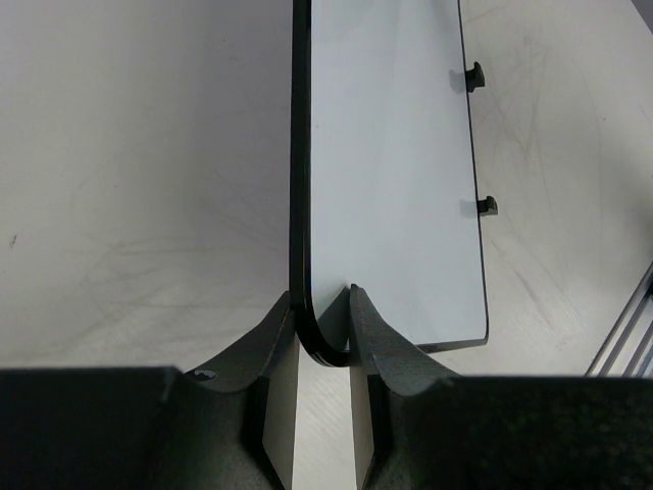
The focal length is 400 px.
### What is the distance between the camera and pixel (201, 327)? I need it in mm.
About 306 mm

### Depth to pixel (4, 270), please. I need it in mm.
About 266 mm

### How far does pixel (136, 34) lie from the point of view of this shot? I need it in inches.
About 12.7 in

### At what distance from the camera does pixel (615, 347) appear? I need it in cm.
About 47.1 cm

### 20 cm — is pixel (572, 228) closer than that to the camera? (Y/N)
N

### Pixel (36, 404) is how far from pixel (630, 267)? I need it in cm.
About 62.6 cm

